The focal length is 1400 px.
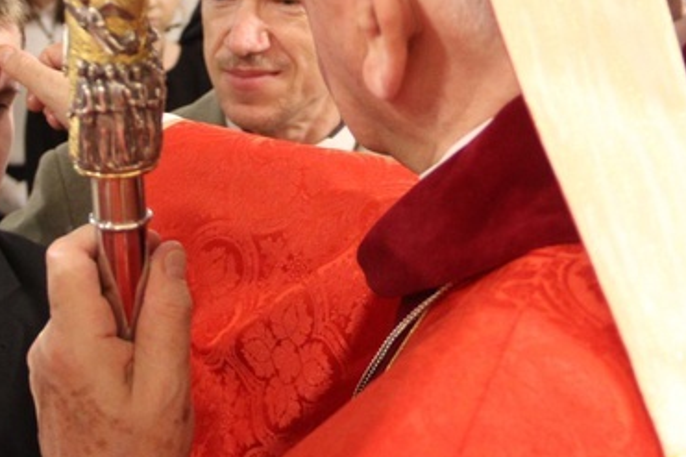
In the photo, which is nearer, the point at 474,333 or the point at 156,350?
the point at 474,333

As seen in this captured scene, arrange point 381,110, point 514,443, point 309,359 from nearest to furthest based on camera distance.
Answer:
point 514,443
point 381,110
point 309,359

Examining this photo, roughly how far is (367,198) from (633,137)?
662 mm

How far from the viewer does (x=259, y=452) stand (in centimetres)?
155

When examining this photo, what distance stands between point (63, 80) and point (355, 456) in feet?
2.64

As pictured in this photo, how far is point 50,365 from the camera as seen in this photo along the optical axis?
1.36m

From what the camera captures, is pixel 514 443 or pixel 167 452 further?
pixel 167 452

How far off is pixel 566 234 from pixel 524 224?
0.04 metres

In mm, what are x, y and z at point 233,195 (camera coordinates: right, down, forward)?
(-138, -42, 1777)

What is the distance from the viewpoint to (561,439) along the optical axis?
1.07 metres

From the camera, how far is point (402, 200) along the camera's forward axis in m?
1.25

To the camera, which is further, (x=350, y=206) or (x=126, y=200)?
(x=350, y=206)

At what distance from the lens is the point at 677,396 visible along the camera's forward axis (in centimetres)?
109

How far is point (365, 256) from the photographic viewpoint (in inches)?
50.2

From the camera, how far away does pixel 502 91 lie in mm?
1222

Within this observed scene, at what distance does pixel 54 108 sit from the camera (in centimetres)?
170

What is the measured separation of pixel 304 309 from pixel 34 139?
222cm

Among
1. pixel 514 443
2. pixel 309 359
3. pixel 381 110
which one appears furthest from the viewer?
pixel 309 359

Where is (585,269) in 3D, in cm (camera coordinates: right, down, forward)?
(20, 3, 115)

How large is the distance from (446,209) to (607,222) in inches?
6.2

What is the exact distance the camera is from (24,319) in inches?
80.9

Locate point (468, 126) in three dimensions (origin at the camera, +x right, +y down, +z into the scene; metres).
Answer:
(0.11, -0.09, 1.25)

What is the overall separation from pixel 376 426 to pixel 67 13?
0.48 metres
